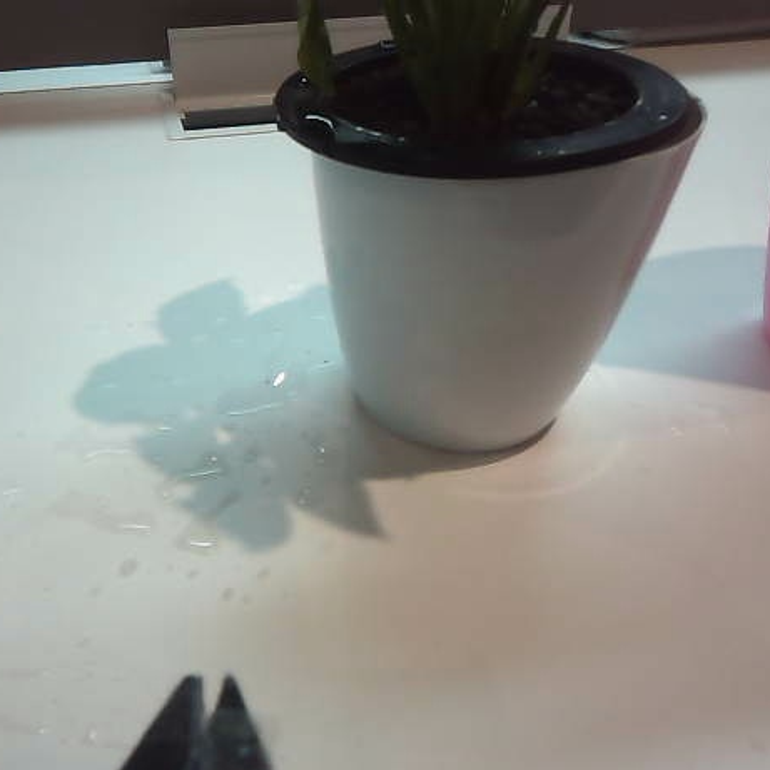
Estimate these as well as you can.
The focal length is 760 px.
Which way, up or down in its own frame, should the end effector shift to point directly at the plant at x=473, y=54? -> up
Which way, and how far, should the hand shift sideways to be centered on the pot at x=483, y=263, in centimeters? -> 7 cm right
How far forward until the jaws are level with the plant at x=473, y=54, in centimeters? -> about 19 cm
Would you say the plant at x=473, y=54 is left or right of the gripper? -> right
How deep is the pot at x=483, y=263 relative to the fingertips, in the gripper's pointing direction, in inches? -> about 6 in
